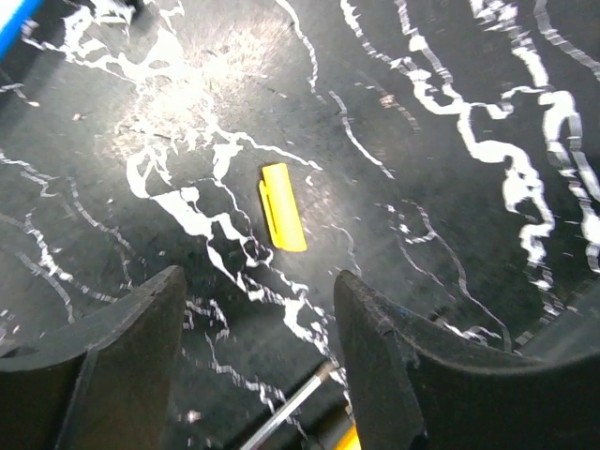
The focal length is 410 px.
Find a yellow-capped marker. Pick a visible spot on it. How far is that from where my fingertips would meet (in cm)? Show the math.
Where the fingertips would meet: at (258, 277), depth ~ 14.9 cm
Yellow-capped marker: at (278, 202), depth ~ 18.9 cm
Forward = object depth - fingertip depth = 18.9 - 14.9 = 4.0 cm
Right of the fingertips ~ 0.9 cm
Down from the fingertips ~ -3.0 cm
Distance = sqrt(forward**2 + right**2 + down**2) = sqrt(4.0**2 + 0.9**2 + (-3.0)**2) = 5.1 cm
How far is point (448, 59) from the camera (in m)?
0.205
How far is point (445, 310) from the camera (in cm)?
22.4
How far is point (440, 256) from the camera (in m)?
0.219
